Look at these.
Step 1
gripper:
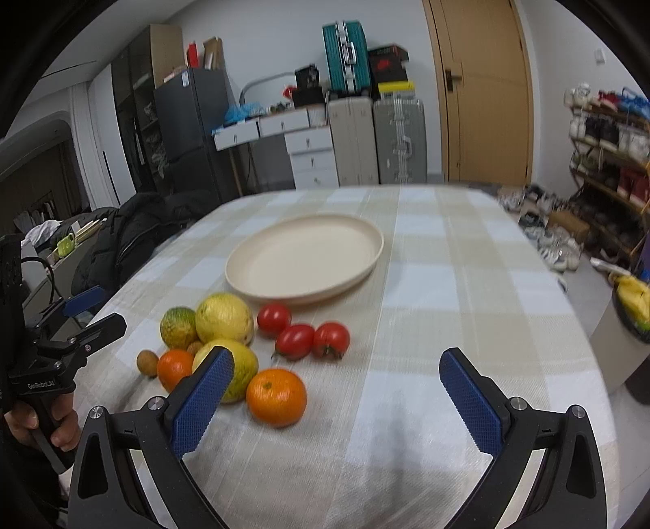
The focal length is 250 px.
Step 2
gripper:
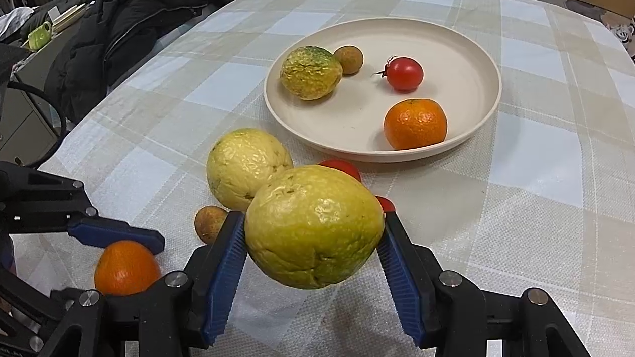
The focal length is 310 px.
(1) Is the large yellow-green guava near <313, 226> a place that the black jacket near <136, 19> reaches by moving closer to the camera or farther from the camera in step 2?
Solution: closer
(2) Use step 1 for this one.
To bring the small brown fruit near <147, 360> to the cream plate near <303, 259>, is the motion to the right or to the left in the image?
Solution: right
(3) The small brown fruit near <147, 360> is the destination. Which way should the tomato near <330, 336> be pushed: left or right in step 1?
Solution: left
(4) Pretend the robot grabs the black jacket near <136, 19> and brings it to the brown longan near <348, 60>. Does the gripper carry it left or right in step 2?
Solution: right
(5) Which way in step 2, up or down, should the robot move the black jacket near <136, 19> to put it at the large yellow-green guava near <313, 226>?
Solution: down
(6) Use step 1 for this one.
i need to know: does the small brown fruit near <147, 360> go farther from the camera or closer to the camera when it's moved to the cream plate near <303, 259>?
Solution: farther
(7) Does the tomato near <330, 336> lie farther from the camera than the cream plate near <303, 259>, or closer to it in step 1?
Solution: closer
